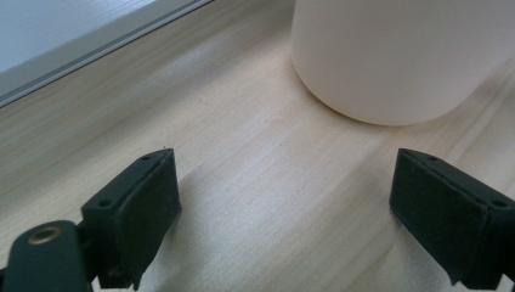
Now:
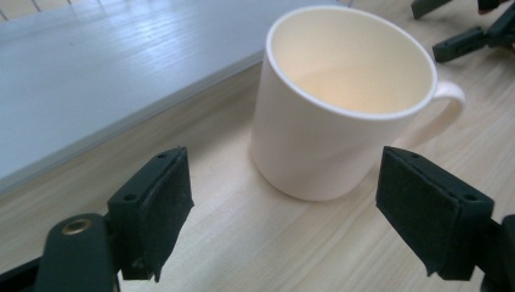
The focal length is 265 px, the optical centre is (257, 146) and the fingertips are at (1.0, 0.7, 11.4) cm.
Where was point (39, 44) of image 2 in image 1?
out of view
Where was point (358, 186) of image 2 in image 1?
[461, 107]
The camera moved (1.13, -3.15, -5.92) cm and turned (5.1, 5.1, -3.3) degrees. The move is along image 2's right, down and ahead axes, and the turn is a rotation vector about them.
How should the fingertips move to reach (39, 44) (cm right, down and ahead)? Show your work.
Match in image 1: out of view, so can't triangulate
Depth ≈ 21.2 cm
Right of the camera ≈ -17.7 cm
Down from the camera ≈ -8.2 cm
From the fingertips = (right, down, depth) − fingertips = (-17.7, -8.2, 21.2) − (1.0, 0.7, 11.4) = (-18.7, -8.9, 9.8) cm
Is that point where the fingertips would close? no
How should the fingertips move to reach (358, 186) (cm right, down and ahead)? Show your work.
Match in image 1: (461, 107)
Lens distortion: small
Corrected for the turn = (461, 107) rotated by (-5.1, -5.1, 3.3) degrees = (426, 143)
Parallax in x = 426 − 358 = 68 px
Pixels from centre = 426 − 257 = 169 px
Depth = (focal length × move right − pixels from centre × move ahead) ÷ parallax = (265 × 1.13 − 169 × (-5.92)) ÷ 68 = (299.45 − (-1000.48)) ÷ 68 = 1299.93 ÷ 68 = 19.1 cm
Right of the camera = (x − centre x) × depth ÷ focal length = (358 − 257) × 19.1 ÷ 265 = 7.3 cm
Down from the camera = (y − centre y) × depth ÷ focal length = (186 − 146) × 19.1 ÷ 265 = 2.9 cm
From the fingertips = (right, down, depth) − fingertips = (7.3, 2.9, 19.1) − (1.0, 0.7, 11.4) = (6.3, 2.2, 7.7) cm
Is that point where the fingertips would close? no
